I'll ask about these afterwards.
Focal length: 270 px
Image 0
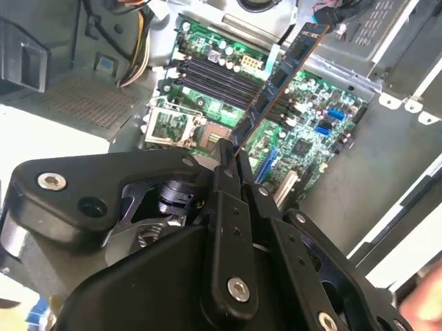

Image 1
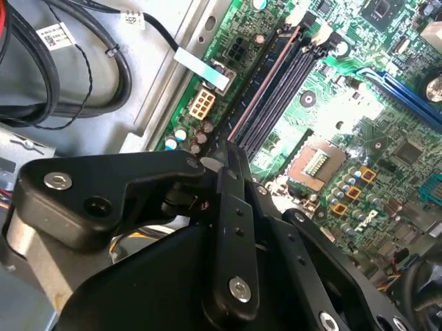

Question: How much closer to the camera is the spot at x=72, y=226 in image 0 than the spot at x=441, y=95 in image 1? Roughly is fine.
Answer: 14 centimetres.

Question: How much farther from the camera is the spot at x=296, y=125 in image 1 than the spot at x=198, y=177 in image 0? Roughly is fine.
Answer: 9 centimetres.

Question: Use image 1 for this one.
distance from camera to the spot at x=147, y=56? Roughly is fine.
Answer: 19 centimetres.

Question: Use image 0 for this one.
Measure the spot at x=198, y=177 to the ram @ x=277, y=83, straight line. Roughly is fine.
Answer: 7 centimetres.

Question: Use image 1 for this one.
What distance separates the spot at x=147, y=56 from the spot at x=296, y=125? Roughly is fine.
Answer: 12 centimetres.

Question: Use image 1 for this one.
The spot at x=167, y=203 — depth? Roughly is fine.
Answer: 10 centimetres.

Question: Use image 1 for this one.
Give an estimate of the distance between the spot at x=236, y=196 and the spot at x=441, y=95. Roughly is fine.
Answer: 20 centimetres.

